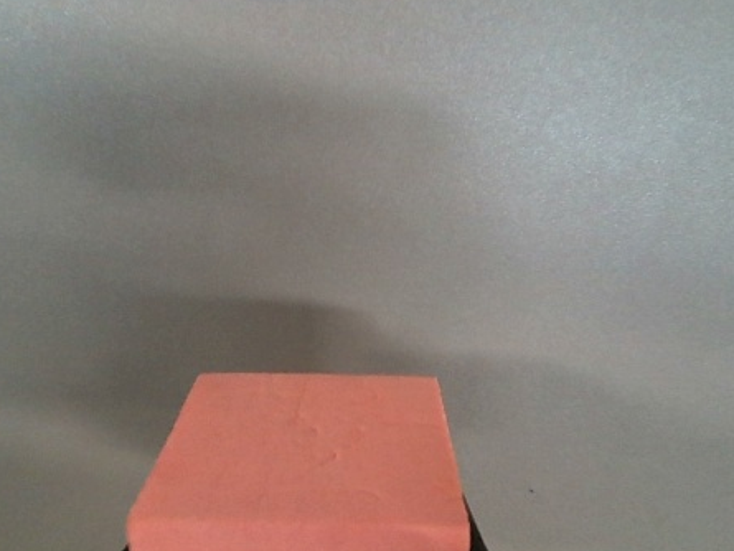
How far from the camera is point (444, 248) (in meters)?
0.23

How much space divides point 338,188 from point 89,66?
0.10 m

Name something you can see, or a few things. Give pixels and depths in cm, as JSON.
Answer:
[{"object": "orange block", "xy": [299, 477], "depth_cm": 12.5}]

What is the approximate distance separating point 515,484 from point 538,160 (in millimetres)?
122

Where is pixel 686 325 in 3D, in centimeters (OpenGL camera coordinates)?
(11.4, -1.8, -22.8)

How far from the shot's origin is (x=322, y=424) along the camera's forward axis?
14.3cm

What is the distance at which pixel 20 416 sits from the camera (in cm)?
25.0

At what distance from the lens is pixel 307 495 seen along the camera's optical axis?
0.12 meters

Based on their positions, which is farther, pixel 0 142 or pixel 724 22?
pixel 0 142

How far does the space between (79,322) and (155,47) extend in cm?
10.5

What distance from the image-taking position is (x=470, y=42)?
8.27 inches

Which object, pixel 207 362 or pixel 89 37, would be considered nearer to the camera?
pixel 89 37

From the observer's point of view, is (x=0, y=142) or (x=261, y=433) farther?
(x=0, y=142)

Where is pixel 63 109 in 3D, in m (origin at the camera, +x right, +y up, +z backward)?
(-0.107, 0.058, -0.221)

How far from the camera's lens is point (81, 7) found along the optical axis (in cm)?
21.3

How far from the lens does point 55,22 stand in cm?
21.5

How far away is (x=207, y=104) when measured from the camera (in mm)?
219

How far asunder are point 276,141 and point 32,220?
0.10 m
